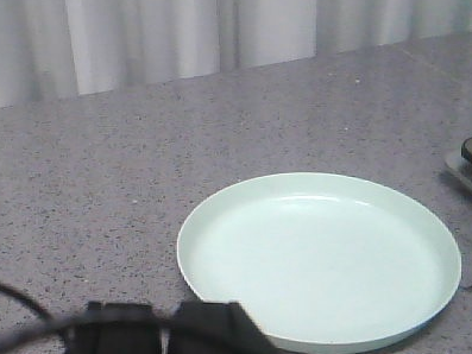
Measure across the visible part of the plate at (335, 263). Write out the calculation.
Physical span ≈ 17.8 cm
Opposite edges: (178, 263), (460, 263)
Span in the image = 460 - 178 = 282 px
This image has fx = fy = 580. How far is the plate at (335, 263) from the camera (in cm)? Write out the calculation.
Depth = focal length × physical span / span in the image = 580 × 17.8 / 282 = 36.6 cm
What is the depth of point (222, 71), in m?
0.730
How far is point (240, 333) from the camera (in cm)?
10.2
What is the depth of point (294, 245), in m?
0.424
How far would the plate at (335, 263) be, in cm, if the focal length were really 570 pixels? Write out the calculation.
Depth = focal length × physical span / span in the image = 570 × 17.8 / 282 = 36.0 cm
